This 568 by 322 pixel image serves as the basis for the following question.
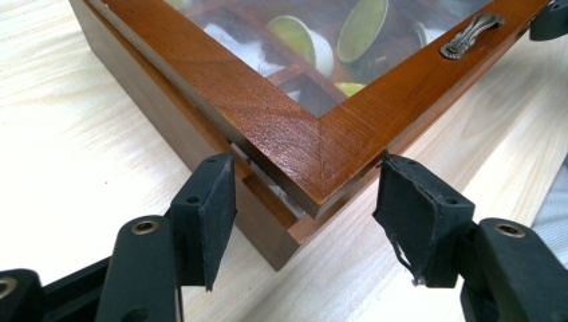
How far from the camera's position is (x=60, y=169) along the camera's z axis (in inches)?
5.96

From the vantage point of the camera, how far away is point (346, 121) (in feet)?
0.312

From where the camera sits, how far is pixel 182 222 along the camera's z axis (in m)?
0.070

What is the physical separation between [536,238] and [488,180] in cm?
16.2

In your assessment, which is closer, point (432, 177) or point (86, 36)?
point (432, 177)

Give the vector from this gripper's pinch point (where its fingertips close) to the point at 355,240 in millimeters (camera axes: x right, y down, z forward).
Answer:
(30, 36, 46)

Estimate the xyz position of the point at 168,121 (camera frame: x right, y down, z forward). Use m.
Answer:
(-0.058, -0.020, 0.145)

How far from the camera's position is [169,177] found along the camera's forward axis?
15.9 cm

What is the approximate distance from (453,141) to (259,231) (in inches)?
6.58

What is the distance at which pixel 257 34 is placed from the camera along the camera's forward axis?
0.531ft

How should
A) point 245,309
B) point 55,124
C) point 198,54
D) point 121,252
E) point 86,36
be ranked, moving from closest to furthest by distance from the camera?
1. point 121,252
2. point 198,54
3. point 245,309
4. point 55,124
5. point 86,36

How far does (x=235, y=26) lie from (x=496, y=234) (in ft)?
0.505

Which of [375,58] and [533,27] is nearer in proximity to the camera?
[375,58]

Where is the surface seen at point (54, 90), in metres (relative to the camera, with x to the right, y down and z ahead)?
(-0.140, -0.043, 0.176)

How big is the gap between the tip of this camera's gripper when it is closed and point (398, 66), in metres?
0.062

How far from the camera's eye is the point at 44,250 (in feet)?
0.430

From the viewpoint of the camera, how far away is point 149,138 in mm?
170

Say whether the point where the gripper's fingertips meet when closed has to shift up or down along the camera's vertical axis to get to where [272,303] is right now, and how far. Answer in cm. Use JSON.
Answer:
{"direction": "down", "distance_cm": 5.9}

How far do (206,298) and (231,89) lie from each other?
3.74 inches

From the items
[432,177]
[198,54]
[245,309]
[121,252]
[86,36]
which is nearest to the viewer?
[121,252]

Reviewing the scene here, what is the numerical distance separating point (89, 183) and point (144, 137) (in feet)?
0.123

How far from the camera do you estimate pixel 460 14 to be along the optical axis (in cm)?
20.2

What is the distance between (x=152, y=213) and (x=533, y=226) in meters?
0.232

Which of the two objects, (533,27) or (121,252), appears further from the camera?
(533,27)

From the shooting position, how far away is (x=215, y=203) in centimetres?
7.7

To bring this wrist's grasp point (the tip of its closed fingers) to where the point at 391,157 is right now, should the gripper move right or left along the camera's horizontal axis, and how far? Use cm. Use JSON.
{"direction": "right", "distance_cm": 2.5}

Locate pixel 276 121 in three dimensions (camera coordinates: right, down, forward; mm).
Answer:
(-2, -13, 92)
